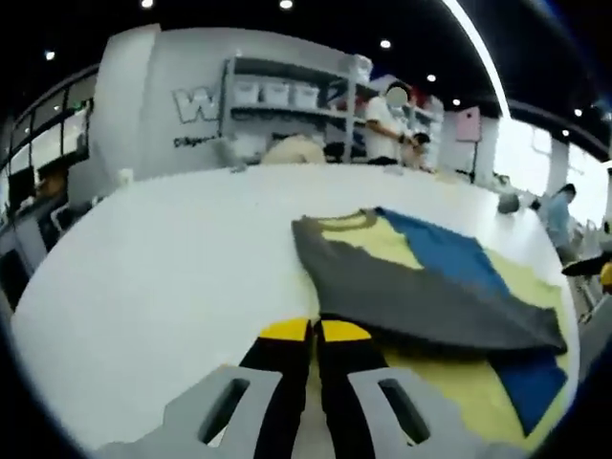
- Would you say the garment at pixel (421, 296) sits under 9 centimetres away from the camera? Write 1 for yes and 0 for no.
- 0
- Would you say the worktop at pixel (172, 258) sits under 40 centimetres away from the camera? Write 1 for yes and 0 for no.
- 1
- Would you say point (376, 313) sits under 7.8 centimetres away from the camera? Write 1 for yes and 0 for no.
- 0
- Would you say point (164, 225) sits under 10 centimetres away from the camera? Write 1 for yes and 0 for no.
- 0
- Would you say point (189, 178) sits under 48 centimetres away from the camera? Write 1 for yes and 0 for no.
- 0
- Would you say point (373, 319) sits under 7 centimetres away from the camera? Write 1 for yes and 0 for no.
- 0
